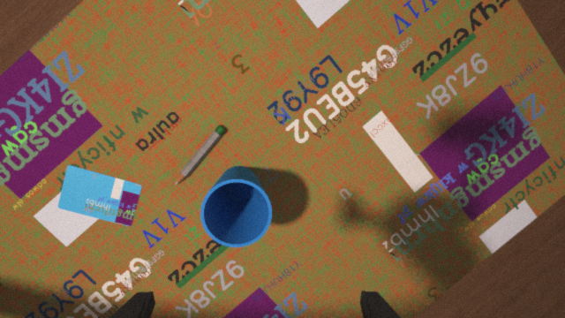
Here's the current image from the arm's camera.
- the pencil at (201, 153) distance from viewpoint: 17.4 in.
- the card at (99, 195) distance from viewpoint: 17.7 in.
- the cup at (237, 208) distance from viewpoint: 17.3 in.
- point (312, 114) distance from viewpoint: 17.9 in.
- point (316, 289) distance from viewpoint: 19.6 in.
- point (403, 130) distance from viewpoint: 18.5 in.
